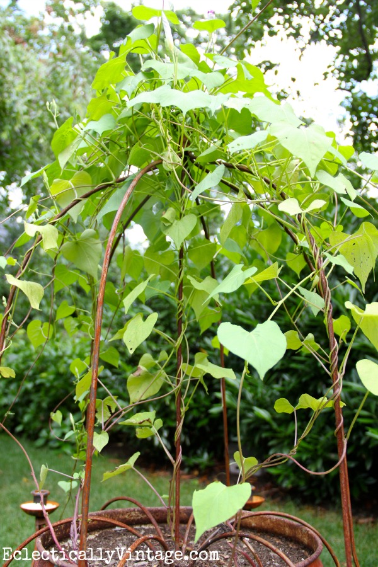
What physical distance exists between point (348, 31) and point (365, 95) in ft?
1.23

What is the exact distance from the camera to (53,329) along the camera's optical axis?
1089mm

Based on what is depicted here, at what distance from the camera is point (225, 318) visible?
2.85m

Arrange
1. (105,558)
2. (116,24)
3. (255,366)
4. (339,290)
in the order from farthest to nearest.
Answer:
(116,24)
(339,290)
(105,558)
(255,366)

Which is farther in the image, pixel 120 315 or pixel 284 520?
pixel 120 315

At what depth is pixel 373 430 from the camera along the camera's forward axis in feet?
6.72

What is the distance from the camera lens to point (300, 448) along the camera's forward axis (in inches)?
95.2

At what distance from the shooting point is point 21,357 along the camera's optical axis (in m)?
4.05

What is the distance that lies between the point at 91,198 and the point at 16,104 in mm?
3215

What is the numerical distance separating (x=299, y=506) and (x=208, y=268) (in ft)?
4.29

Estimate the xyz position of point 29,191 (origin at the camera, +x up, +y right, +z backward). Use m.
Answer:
(0.70, -1.21, -3.75)

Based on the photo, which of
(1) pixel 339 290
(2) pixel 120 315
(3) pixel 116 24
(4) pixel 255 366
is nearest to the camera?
(4) pixel 255 366

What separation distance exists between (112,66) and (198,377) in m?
0.59

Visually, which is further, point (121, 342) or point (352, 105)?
point (121, 342)

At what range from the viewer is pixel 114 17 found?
10781mm

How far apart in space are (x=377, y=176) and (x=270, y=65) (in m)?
2.13

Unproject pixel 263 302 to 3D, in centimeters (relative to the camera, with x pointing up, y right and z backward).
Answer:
(-10, 39, -261)

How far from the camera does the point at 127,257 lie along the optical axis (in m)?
1.10

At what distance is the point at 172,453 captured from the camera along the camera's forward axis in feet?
10.9

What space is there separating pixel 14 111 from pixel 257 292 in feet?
8.55

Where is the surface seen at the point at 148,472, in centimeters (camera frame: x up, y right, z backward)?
(-119, -26, -310)

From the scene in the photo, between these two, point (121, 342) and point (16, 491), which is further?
point (121, 342)

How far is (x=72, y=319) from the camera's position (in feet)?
3.80
